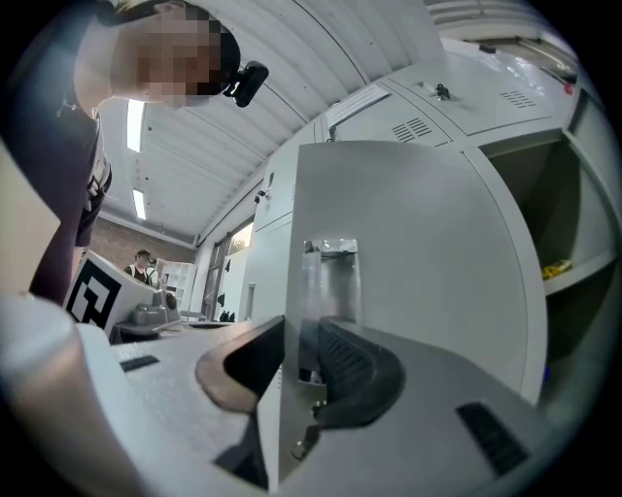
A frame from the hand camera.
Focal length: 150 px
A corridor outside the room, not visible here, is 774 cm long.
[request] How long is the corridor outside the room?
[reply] The corridor is 774 cm long.
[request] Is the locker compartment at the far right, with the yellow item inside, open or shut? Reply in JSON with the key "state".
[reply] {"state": "open"}
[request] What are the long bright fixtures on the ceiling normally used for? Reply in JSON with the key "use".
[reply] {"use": "lighting a room"}
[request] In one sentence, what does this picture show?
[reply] A fisheye view shows a gripper's dark jaws at the edge of a pale metal door, with lockers on the right and a person wearing a head-mounted device at the upper left.
[request] Estimate how far from the lens the point at (331,278) is. [inches]
[reply] 4.6 in
